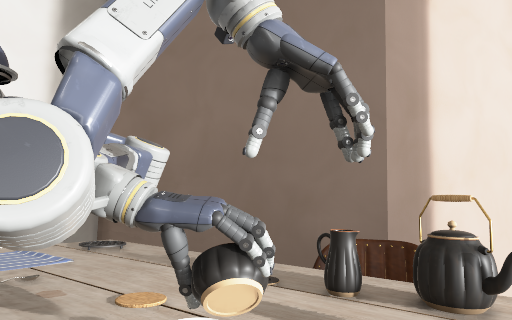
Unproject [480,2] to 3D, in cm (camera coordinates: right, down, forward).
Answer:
(121.0, -84.9, 205.7)

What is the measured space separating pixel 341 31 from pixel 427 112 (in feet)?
1.80

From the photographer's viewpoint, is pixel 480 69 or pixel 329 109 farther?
pixel 480 69

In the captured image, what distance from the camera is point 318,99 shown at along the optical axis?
183.6 centimetres

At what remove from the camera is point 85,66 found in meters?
0.29

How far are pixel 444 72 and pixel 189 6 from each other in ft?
5.93

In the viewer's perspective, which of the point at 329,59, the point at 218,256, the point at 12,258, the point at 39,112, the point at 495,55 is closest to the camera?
the point at 39,112

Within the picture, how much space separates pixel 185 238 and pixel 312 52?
253mm

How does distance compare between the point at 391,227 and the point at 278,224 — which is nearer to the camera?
the point at 391,227

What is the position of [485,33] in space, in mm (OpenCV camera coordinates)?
(1237, -682, 2057)

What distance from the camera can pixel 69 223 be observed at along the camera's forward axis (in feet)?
0.89

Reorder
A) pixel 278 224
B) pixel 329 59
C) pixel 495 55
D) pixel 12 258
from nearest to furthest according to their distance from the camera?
pixel 329 59 < pixel 12 258 < pixel 278 224 < pixel 495 55

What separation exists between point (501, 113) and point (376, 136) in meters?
0.93

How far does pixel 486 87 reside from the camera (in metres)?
2.02

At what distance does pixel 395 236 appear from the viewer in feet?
5.25

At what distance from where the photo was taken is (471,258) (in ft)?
2.35

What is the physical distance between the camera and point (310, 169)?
1826 millimetres

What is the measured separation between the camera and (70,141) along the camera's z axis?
253 millimetres

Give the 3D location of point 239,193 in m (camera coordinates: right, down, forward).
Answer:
(-0.090, 0.182, 2.073)

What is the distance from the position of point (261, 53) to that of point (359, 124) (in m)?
0.13

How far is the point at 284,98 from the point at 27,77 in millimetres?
1755

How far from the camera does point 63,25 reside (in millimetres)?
2717

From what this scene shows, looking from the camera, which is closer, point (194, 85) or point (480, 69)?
point (480, 69)
